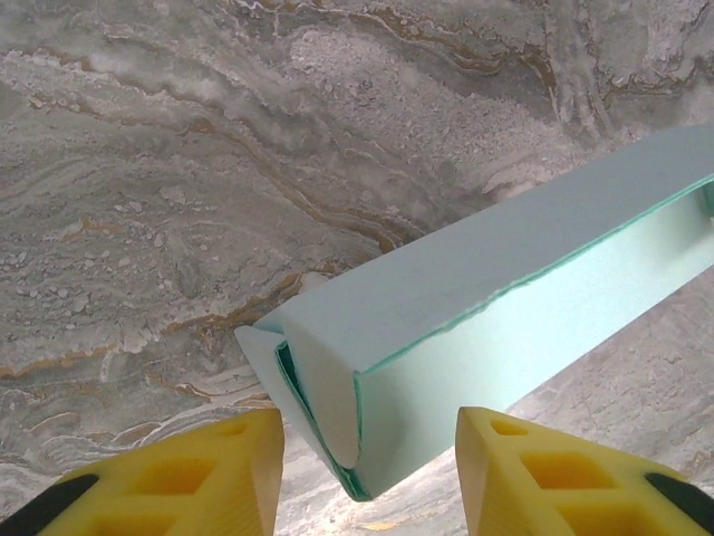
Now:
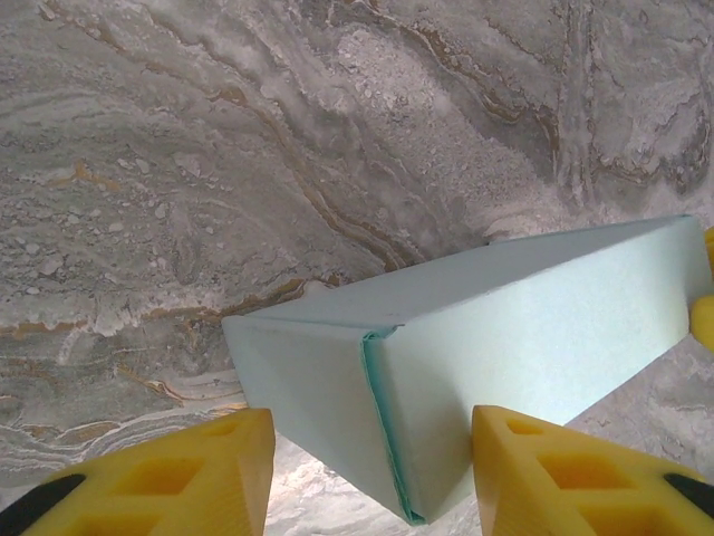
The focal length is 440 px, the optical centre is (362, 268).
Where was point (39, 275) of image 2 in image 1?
[72, 313]
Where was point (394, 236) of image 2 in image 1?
[383, 214]
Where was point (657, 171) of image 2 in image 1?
[693, 74]
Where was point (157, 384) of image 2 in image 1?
[185, 386]
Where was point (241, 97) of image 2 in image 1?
[208, 125]
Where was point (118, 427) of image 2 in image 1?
[159, 426]
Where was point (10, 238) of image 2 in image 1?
[45, 288]
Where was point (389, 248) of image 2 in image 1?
[380, 227]
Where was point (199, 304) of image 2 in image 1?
[207, 312]
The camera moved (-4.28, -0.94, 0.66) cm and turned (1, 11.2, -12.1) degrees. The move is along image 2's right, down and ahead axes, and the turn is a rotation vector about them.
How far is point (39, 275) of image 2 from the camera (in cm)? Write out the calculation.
Match in image 1: (72, 313)
Lens distortion: small
Corrected for the turn = (72, 313) rotated by (-1, -11.2, 12.1) degrees = (-76, 246)
Parallax in x = -76 - 39 = -115 px
Pixels from centre = -76 - 362 = -438 px
Depth = (focal length * move right - pixels from centre * move ahead) / parallax = (440 * (-4.28) - (-438) * 0.66) / (-115) = (-1883.2 - (-289.08)) / (-115) = -1594.12 / (-115) = 13.9 cm
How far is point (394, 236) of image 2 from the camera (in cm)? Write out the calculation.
Match in image 1: (383, 214)
Lens distortion: small
Corrected for the turn = (383, 214) rotated by (-1, -11.2, 12.1) degrees = (307, 218)
Parallax in x = 307 - 394 = -87 px
Pixels from centre = 307 - 362 = -55 px
Depth = (focal length * move right - pixels from centre * move ahead) / parallax = (440 * (-4.28) - (-55) * 0.66) / (-87) = (-1883.2 - (-36.3)) / (-87) = -1846.9 / (-87) = 21.2 cm
